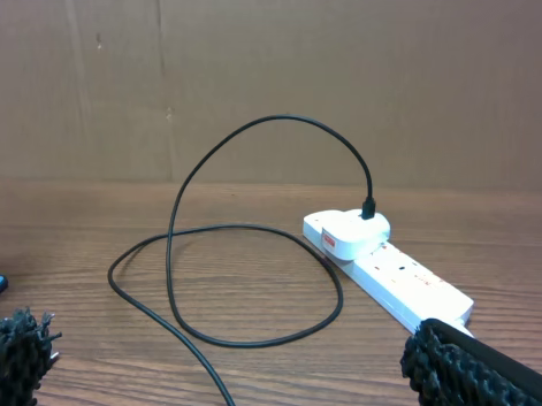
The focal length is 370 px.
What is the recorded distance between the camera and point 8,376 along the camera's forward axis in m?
0.074

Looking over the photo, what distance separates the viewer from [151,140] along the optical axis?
0.609 m

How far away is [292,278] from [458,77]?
0.394m

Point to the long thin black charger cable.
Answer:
(279, 117)

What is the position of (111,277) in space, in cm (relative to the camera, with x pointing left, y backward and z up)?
(17.4, -39.1, -8.1)

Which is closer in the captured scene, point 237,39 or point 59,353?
point 59,353

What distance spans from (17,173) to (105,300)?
428mm

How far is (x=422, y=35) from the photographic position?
0.541 metres

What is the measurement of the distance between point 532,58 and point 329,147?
0.299 meters

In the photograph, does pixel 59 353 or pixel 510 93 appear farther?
pixel 510 93

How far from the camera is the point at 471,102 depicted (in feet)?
1.901

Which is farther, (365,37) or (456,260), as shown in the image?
(365,37)

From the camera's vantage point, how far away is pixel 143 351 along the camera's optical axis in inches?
12.27

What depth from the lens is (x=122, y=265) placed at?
0.420m

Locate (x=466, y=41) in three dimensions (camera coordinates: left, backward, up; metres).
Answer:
(-0.272, -0.544, 0.226)

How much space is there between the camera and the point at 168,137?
607mm

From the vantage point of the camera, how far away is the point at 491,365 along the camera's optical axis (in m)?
0.074

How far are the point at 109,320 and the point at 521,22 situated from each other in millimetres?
636
